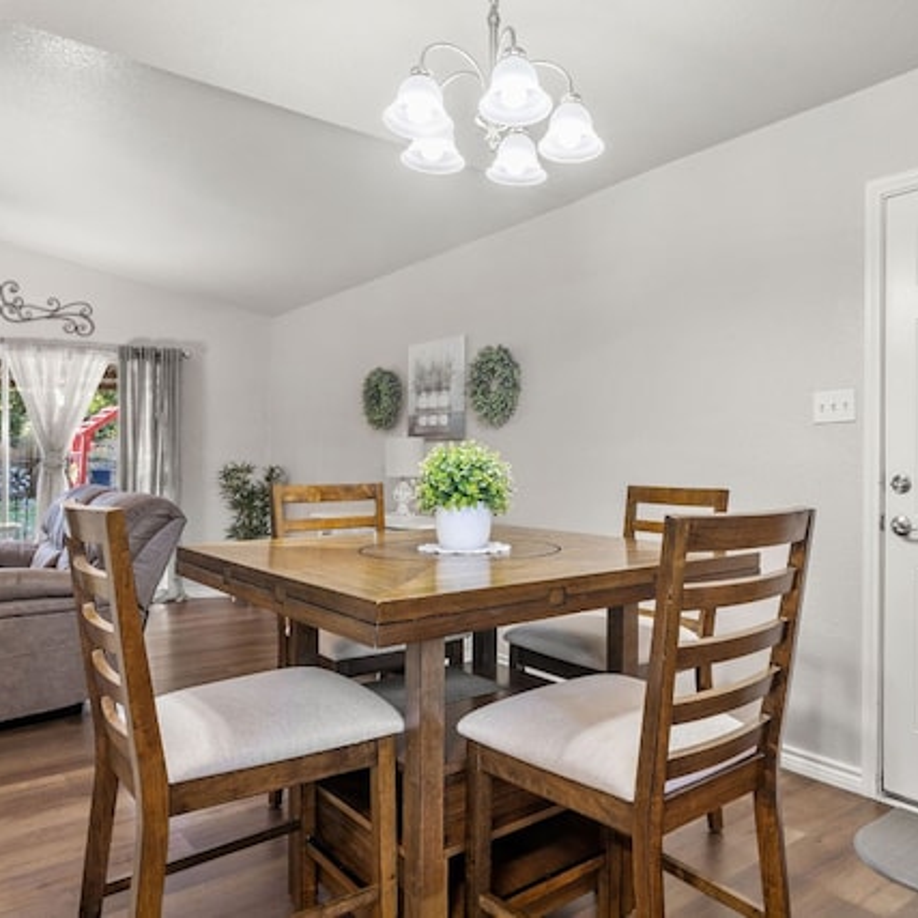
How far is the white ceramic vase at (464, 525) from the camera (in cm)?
202.3
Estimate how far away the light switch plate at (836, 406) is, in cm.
267.4
